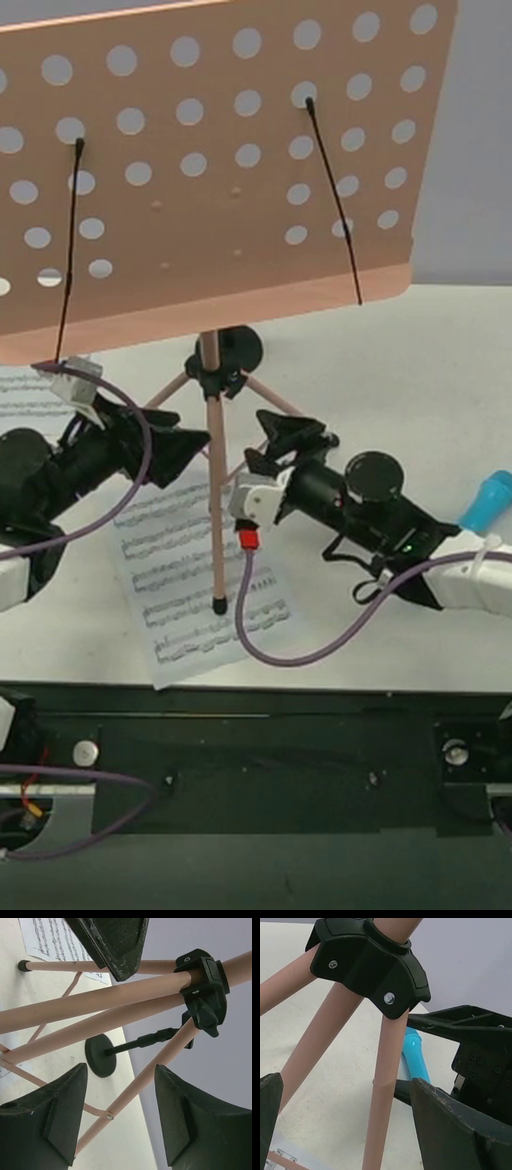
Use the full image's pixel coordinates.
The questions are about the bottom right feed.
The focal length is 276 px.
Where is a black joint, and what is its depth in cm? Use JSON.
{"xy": [369, 956], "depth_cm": 14.3}
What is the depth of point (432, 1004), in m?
0.82
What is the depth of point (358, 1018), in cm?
58.9
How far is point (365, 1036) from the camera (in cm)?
56.2
